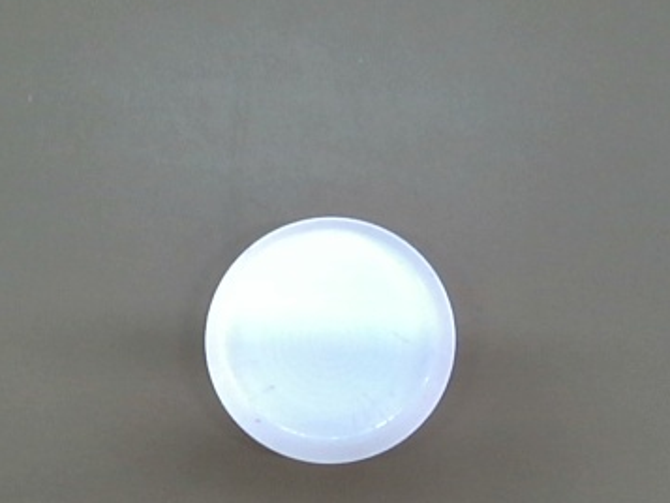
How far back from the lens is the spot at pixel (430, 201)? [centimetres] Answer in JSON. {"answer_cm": 54.7}
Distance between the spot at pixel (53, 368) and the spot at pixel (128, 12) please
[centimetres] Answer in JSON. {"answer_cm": 26.7}
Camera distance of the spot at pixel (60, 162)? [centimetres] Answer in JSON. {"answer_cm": 53.2}
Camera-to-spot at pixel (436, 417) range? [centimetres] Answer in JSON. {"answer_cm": 55.6}
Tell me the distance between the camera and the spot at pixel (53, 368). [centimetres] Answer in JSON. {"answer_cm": 53.9}
